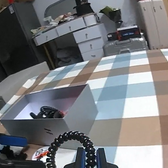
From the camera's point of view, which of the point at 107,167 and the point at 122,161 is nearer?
the point at 107,167

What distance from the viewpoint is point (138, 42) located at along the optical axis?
135.5cm

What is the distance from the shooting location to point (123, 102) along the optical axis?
277 mm

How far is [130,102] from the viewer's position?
0.270 meters

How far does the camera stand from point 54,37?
1.862m

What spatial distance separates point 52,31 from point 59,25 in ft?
0.438

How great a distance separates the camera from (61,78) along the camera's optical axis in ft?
1.835

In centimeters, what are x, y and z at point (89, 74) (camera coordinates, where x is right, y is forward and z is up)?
(1.9, 48.7, 3.1)

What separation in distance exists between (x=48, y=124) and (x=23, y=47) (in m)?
2.164

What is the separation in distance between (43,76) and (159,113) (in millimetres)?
573

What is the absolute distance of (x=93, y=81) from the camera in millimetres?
427

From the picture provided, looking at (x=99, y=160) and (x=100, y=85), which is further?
(x=100, y=85)

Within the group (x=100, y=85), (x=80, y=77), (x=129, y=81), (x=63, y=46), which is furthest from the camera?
(x=63, y=46)

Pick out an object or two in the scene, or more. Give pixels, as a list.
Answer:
- black coil hair tie [73, 153]

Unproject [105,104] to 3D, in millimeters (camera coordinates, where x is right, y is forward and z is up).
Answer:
(45, 294, -41)

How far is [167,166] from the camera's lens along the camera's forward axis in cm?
12.7

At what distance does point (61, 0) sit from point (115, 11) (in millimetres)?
865

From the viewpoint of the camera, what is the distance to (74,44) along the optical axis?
88.91 inches
